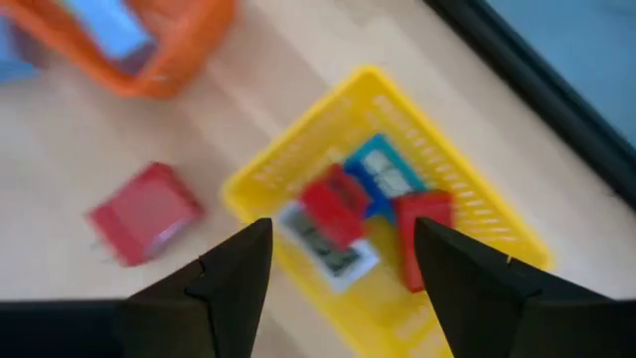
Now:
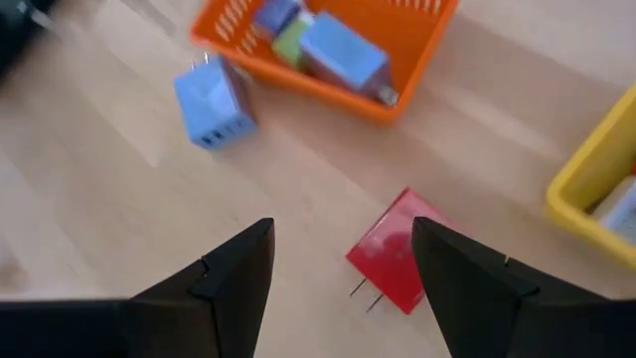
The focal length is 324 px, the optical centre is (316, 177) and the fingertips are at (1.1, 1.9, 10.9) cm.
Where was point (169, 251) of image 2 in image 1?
out of view
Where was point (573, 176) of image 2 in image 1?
[250, 176]
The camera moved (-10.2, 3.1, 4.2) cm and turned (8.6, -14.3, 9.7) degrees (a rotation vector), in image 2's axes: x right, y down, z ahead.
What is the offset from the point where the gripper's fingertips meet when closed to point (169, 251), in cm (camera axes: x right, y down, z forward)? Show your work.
In image 1: out of view, so can't triangulate
Estimated depth: about 24.7 cm
Right of the camera = (x - centre x) * depth / focal length = (169 - 316) * 24.7 / 324 = -11.2 cm
Down from the camera = (y - centre y) * depth / focal length = (251 - 177) * 24.7 / 324 = 5.6 cm
From the fingertips = (right, down, depth) - fingertips = (-11.2, 5.6, 24.7) - (1.1, 1.9, 10.9) = (-12.3, 3.7, 13.8) cm
Is that point where the fingertips would close? no
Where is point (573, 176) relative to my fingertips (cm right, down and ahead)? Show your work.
In image 1: (250, 176)
Lens distortion: small
With the camera's turn undone = (250, 176) rotated by (-8.6, 14.3, -9.7) degrees = (336, 229)
Disparity in x = 336 - 573 = -237 px
Pixels from centre = 336 - 316 = 20 px
Depth = (focal length * move right - pixels from centre * move ahead) / disparity = (324 * (-10.2) - 20 * 4.2) / (-237) = (-3304.8 - 84) / (-237) = -3388.8 / (-237) = 14.3 cm
Right of the camera: about 11.5 cm
Down from the camera: about 0.0 cm
From the fingertips = (right, down, depth) - fingertips = (11.5, 0.0, 14.3) - (1.1, 1.9, 10.9) = (10.4, -1.9, 3.4) cm
Is that point where the fingertips would close? no
